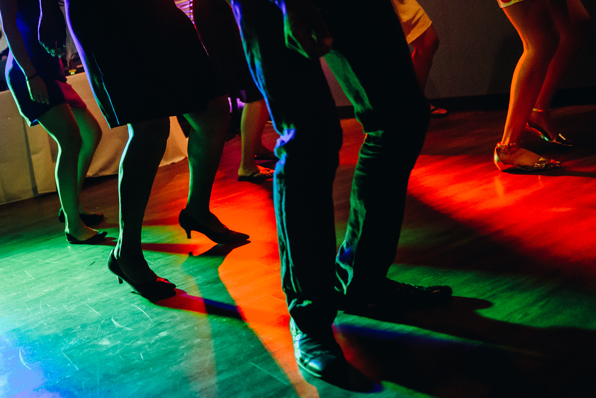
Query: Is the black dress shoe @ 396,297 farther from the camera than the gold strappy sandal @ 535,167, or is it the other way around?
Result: The gold strappy sandal.
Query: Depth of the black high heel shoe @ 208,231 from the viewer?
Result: 2.10 m.
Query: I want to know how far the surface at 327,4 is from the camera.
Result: 1.37 m.
